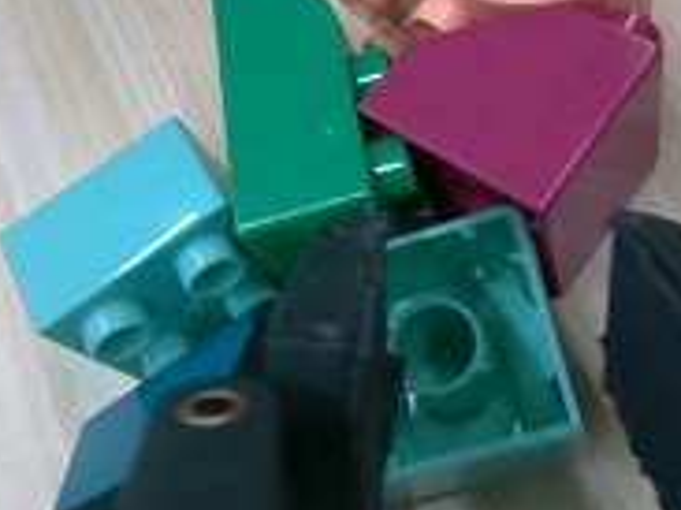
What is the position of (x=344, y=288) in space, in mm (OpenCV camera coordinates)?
(1, 3, 77)

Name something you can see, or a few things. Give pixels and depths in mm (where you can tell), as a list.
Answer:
- magenta block (530,113): 104 mm
- mint-green block (474,351): 94 mm
- dark green curved block (284,120): 116 mm
- darker blue block (128,456)
- light blue block (128,240): 118 mm

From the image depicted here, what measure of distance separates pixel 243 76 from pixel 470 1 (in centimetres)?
3.5

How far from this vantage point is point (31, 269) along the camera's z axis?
121 millimetres

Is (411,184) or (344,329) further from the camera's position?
(411,184)

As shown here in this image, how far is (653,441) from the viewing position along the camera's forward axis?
8.1cm

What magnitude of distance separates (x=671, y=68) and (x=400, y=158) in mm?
58

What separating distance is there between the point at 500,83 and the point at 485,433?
1.86 inches

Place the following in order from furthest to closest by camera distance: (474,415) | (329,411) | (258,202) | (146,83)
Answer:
(146,83)
(258,202)
(474,415)
(329,411)

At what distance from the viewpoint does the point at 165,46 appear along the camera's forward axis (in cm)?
17.4

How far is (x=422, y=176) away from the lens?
10.9cm

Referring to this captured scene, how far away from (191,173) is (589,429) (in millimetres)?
69

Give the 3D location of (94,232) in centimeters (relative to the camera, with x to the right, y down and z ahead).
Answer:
(-3.5, -0.3, 12.0)

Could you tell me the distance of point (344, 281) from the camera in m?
0.078

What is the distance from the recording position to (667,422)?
0.076 metres

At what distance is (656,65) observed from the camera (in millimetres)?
99

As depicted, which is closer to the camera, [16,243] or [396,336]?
[396,336]

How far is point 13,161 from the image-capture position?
0.175m
